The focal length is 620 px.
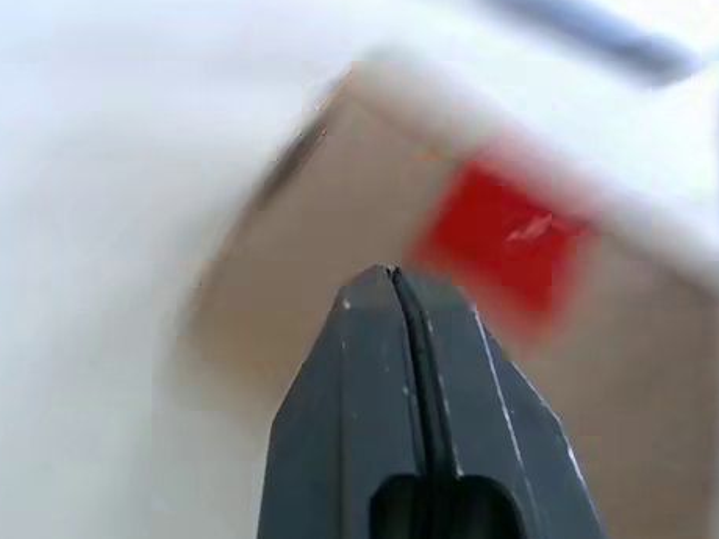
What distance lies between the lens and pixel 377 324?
0.234 feet

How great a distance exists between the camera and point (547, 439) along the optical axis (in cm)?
6.3

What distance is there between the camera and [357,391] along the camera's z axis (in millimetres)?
63

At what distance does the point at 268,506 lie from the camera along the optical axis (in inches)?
2.33

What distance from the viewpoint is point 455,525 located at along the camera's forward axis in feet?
0.201

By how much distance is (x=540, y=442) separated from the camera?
0.062 metres

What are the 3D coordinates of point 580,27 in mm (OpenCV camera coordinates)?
(101, -112, 279)

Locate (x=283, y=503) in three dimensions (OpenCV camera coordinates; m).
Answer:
(-0.007, 0.022, 0.059)

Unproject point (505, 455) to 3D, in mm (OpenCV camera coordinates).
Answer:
(14, 18, 60)

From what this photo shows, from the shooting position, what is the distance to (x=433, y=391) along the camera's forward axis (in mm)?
65

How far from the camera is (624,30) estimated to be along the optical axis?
0.289 metres

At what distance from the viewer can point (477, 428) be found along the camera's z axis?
0.061 metres
